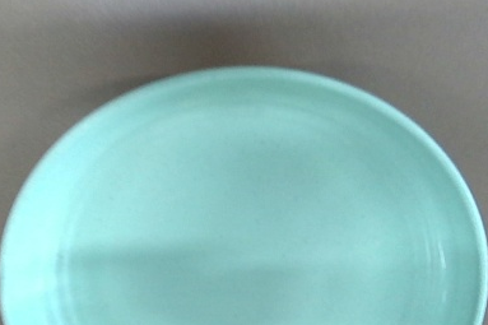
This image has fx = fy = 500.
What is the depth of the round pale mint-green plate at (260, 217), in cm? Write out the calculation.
Real size ≈ 19.0 cm
Edges: (8, 223), (487, 292)
Apparent size = √((487 − 8)² + (292 − 223)²) = 484 px
Distance from the camera = focal length × real size ÷ apparent size = 500 × 19.0 ÷ 484 = 19.6 cm
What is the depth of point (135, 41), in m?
0.18
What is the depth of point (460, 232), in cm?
19.2
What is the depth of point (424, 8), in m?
0.18
